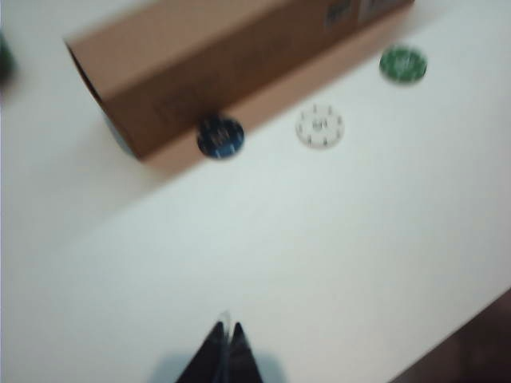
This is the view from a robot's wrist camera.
### How much farther forward along the gripper's axis is the blue chip located at <220, 136> than the fingertips?
211 millimetres

### How far must I push the gripper forward so the fingertips line up with the brown cardboard box located at <165, 67>?
181 millimetres

### Is the gripper lined up with the blue chip located at <220, 136> to within 20 millimetres?
no

### Operator check: the brown cardboard box located at <165, 67> left or right of TCP?
left

### Looking through the wrist camera, do I go up or down to face the brown cardboard box located at <165, 67> head-on?
up

